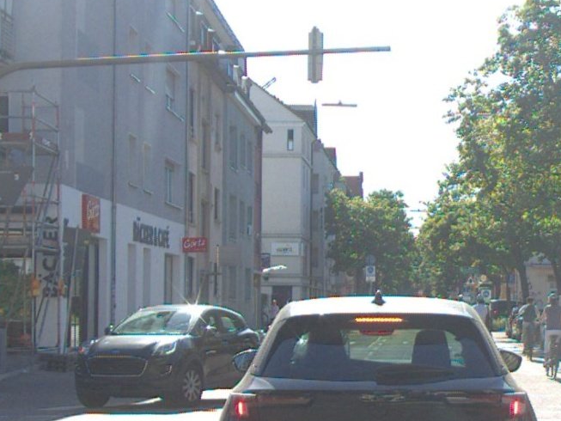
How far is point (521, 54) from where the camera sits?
38520 millimetres

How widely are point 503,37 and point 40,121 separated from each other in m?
14.7

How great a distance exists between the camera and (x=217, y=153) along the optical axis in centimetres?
5644

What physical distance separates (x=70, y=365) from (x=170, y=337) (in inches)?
343

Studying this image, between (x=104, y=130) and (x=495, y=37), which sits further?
(x=495, y=37)

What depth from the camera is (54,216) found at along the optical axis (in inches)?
1231

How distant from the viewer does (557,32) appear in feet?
128

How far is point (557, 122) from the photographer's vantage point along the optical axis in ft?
123

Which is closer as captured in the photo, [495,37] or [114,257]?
[114,257]

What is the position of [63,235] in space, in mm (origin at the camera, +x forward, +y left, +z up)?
(31177, 4731, -551)

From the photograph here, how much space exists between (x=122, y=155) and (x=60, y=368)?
881cm

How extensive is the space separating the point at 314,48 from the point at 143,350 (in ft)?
20.3

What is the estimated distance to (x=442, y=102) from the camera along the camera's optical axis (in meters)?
72.0

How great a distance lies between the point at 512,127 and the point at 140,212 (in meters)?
10.8

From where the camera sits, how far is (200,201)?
51093 millimetres

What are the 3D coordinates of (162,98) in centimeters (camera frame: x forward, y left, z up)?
(4336, 355, 324)

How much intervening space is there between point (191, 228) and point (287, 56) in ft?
84.9

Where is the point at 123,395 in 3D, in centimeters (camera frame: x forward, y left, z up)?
(2119, 236, -267)

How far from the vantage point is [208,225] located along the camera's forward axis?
53442 millimetres

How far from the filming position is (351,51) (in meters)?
23.9
